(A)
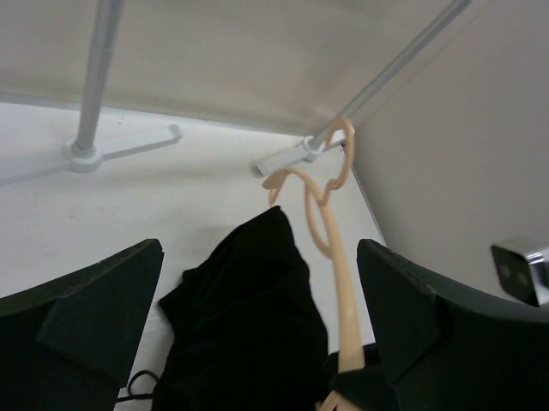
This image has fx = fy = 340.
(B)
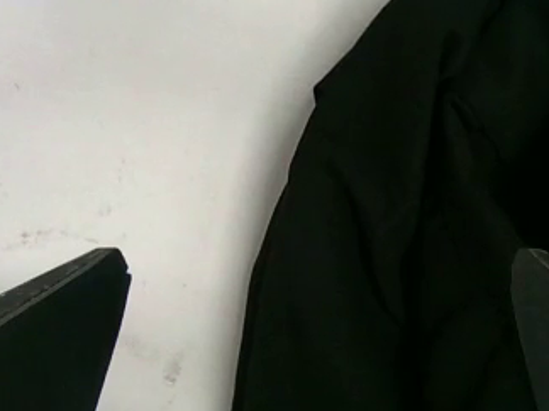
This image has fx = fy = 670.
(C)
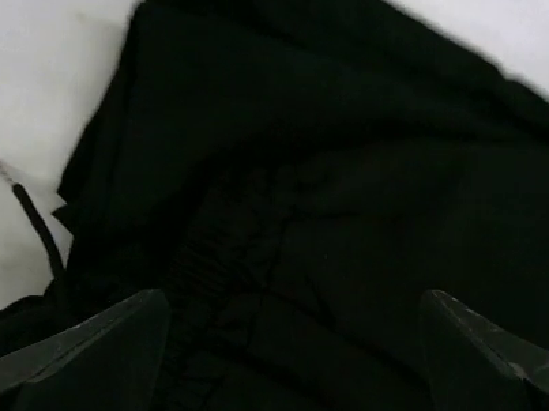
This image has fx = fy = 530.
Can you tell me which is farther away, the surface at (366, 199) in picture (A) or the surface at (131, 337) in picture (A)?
surface at (366, 199) in picture (A)
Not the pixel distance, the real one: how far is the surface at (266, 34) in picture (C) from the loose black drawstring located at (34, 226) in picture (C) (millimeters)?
139
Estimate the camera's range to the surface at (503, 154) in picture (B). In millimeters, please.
279
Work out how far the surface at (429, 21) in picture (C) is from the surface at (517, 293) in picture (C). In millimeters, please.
141
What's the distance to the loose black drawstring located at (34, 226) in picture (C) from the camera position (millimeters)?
254
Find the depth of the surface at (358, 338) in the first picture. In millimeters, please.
253
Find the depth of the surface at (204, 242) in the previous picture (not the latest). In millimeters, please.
334
